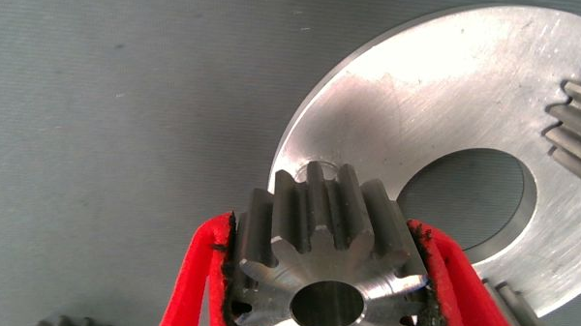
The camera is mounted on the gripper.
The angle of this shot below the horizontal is 62 degrees.
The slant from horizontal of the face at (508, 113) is 5 degrees.
